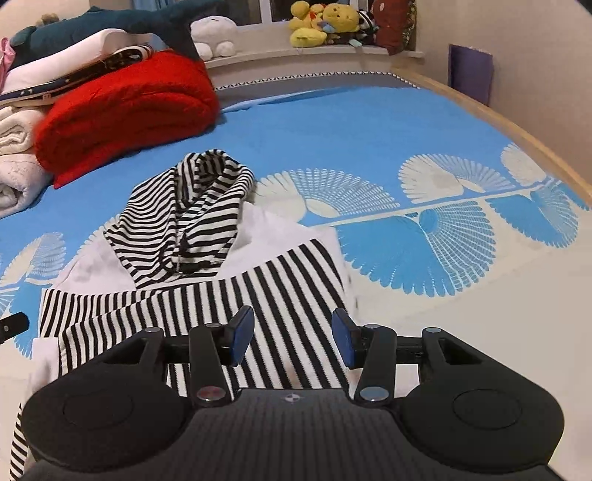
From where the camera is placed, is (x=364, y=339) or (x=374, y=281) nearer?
(x=364, y=339)

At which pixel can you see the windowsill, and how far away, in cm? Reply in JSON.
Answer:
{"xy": [291, 51], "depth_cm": 98.8}

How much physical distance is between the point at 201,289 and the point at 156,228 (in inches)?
7.03

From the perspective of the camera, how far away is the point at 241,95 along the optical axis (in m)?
0.930

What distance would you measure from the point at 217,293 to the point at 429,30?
1463mm

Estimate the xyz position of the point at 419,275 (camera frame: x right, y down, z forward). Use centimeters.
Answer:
(16.0, 3.2, 32.7)

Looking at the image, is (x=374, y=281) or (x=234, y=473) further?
(x=374, y=281)

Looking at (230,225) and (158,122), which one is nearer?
(230,225)

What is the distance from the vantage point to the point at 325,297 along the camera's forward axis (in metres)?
0.292

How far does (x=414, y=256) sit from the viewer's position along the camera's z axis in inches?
13.68

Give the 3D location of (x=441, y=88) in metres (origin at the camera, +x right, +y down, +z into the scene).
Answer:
(0.569, -0.624, 0.831)

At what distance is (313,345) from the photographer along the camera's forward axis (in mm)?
264

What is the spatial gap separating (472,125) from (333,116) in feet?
1.388

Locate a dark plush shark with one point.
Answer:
(122, 26)

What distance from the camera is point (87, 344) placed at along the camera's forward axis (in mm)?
270

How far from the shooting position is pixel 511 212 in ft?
1.275

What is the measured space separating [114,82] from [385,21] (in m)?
1.208

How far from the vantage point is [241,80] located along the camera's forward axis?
1049mm

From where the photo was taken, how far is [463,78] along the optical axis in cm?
88.3
